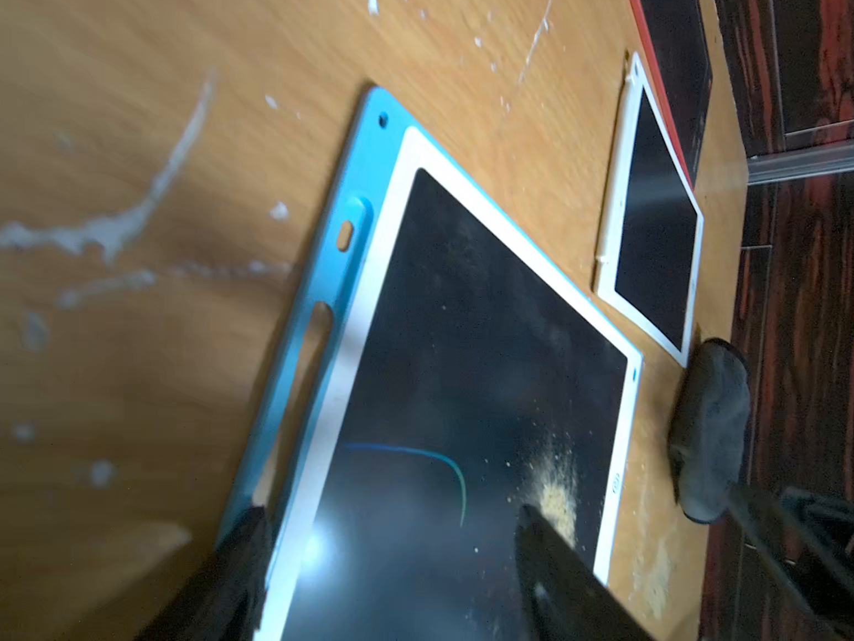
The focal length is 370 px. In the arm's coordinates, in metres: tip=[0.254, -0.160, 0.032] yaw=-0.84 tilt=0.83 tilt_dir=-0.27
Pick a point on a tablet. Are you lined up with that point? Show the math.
Tablet: at (476, 393)
Going straight down, the gripper lands at: (332, 488)
Gap right in the image ≈ 0.071 m
Gap up in the image ≈ 0.015 m
Image right, in the arm's axes = (cos(yaw), sin(yaw)) = (cos(-0.84), sin(-0.84)) = (0.667, -0.745)
Image up, in the arm's axes = (-sin(yaw), cos(yaw)) = (0.745, 0.667)
Move = gap right · image right + gap up · image up = 0.071 · (0.667, -0.745) + 0.015 · (0.745, 0.667) = (0.059, -0.043) m
Target = tip + move = (0.254, -0.160) + (0.059, -0.043) = (0.313, -0.203) m
Distance to move = √(0.059² + (-0.043)²) = 0.073 m
Lined up (within 0.02 m)? 0.073 ≥ 0.02, so no
